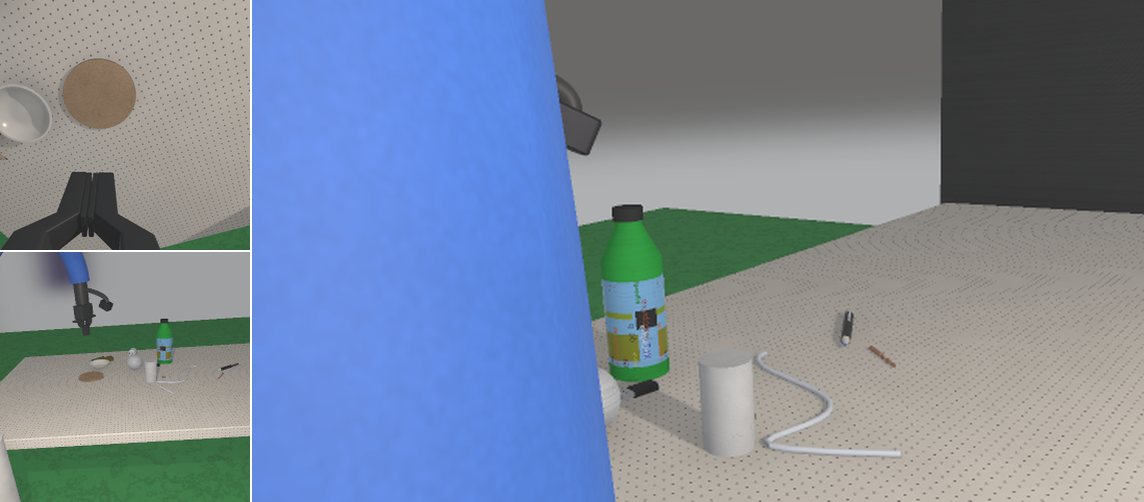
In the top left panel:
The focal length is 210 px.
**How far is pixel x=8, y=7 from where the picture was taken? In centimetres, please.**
20.8 cm

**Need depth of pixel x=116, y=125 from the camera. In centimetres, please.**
27.5 cm

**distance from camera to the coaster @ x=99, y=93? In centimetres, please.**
25.2 cm

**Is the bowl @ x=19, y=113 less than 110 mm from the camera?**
no

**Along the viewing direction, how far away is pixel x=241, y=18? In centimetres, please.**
22.5 cm

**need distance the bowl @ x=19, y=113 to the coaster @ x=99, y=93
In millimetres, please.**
108 mm

